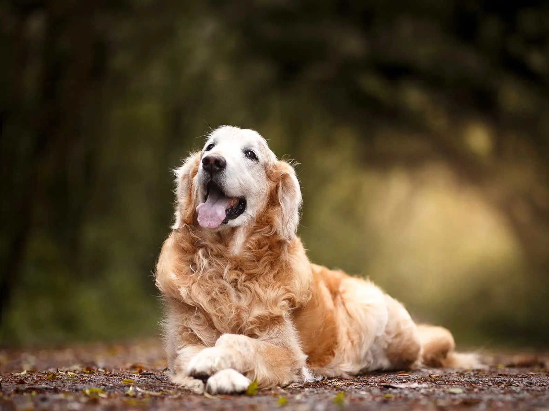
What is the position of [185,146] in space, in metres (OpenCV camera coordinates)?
(-2.21, -1.46, 18.33)

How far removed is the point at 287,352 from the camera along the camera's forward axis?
5687mm

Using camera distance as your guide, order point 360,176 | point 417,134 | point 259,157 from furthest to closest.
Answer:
point 360,176, point 417,134, point 259,157

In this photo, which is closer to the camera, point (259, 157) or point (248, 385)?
point (248, 385)

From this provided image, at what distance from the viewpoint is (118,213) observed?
59.3 feet

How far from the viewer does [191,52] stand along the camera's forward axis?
17.4 m

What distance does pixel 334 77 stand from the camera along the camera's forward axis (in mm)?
17873

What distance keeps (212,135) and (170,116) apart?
42.5ft

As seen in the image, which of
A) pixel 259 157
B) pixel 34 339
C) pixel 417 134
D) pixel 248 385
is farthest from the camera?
pixel 417 134

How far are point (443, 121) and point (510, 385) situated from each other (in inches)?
560

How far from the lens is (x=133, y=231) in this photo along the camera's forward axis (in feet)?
59.8

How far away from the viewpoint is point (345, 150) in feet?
74.7

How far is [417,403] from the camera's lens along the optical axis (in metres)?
4.53

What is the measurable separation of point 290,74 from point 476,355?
11316 millimetres

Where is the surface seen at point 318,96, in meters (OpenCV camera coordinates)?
(1.13, -2.81, 18.81)

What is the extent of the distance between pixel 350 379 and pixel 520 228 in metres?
15.6

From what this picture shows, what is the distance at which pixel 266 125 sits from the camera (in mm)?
19926

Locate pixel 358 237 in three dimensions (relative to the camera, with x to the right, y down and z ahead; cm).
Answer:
(301, 115, 2635)

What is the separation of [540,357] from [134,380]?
769cm

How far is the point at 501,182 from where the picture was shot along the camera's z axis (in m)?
20.0

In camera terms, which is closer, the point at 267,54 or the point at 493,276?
the point at 267,54

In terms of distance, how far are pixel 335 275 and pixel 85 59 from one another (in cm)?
1007

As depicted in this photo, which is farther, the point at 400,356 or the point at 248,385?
the point at 400,356
